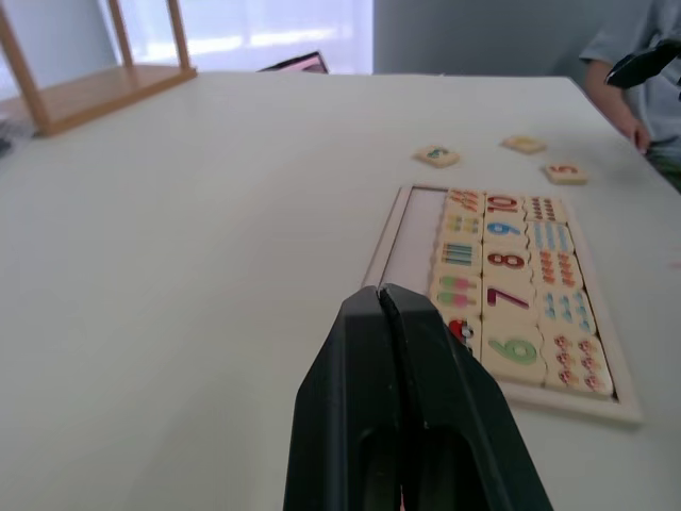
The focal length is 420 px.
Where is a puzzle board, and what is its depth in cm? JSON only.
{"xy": [500, 260], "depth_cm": 25.3}
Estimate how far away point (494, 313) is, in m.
0.215
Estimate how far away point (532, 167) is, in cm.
37.6
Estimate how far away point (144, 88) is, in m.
0.604
